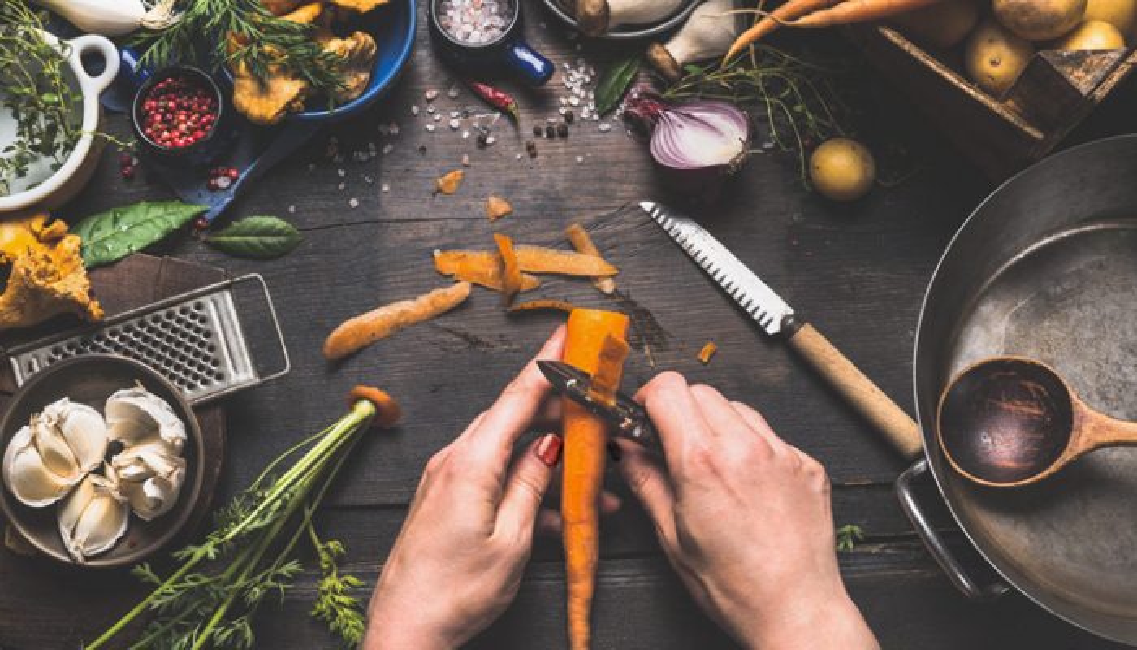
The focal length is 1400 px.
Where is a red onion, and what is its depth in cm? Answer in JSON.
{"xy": [692, 137], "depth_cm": 85.4}
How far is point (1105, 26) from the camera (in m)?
0.784
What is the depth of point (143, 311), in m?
0.852
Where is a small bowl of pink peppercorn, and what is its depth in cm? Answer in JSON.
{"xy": [181, 114], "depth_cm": 86.1}
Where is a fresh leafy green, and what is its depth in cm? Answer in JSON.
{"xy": [130, 228], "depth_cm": 87.0}
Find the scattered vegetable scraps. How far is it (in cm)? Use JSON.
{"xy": [392, 320], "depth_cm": 87.8}
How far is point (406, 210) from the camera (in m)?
0.892
